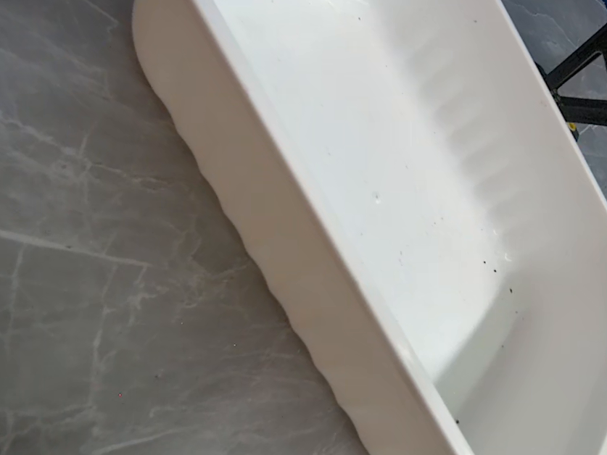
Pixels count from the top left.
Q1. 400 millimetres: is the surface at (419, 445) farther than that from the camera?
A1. Nope.

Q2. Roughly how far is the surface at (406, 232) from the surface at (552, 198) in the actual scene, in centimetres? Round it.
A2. 8 centimetres.

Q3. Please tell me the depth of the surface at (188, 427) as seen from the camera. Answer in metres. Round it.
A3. 0.17 metres.

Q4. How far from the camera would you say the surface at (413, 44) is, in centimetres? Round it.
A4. 26 centimetres.

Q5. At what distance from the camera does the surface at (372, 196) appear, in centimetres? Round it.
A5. 24 centimetres.

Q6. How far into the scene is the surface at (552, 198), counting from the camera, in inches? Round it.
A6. 9 inches.

